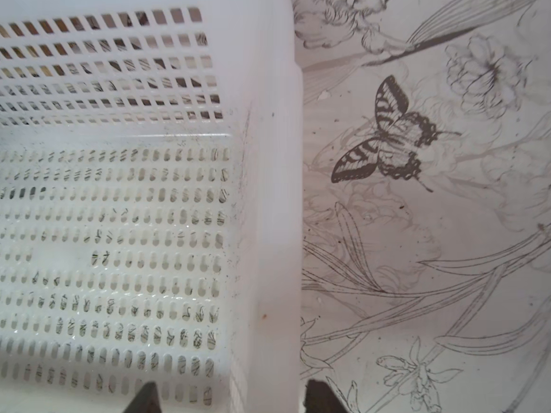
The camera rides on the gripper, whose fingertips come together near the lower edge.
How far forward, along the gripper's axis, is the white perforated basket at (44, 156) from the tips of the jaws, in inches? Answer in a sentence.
The along-axis distance from the fingertips to the white perforated basket works out to 8 inches.
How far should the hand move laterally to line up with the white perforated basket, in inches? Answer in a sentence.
To be in line with the white perforated basket, the fingertips should slide 7 inches to the left.
